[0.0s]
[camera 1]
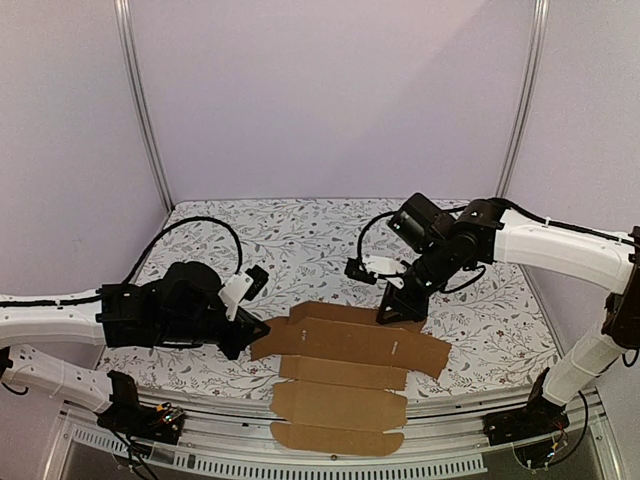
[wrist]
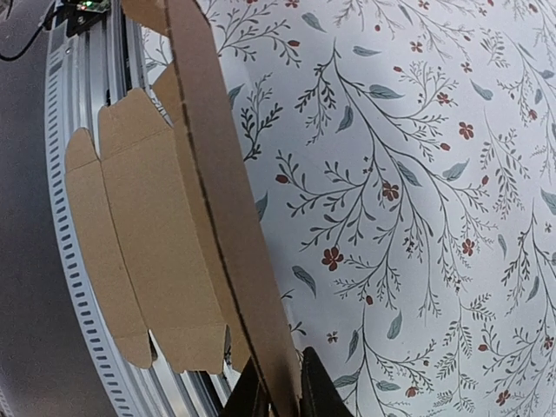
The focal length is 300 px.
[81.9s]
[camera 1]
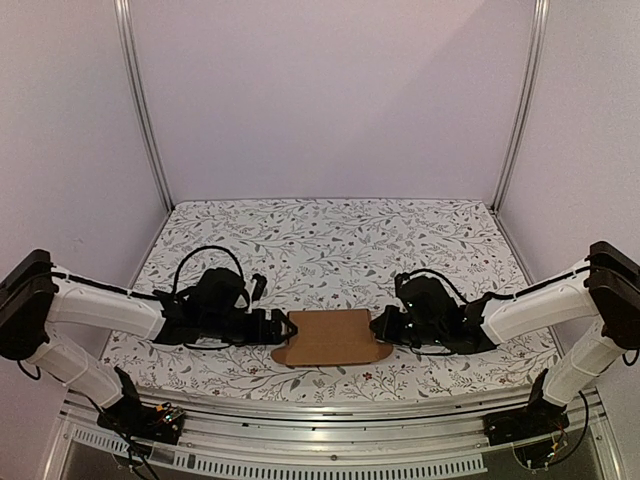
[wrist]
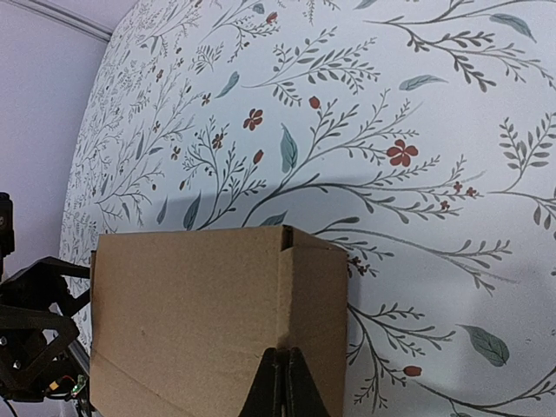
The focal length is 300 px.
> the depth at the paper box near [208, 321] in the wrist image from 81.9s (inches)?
4.5
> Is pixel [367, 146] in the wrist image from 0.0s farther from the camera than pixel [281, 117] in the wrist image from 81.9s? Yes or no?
Yes.
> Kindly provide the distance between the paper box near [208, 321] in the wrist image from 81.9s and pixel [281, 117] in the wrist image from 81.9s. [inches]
5.0
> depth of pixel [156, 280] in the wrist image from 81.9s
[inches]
5.6
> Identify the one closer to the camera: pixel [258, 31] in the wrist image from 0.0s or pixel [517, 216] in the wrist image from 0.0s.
pixel [517, 216] in the wrist image from 0.0s
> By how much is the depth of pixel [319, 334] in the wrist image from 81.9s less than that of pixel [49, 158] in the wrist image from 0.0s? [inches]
7.1
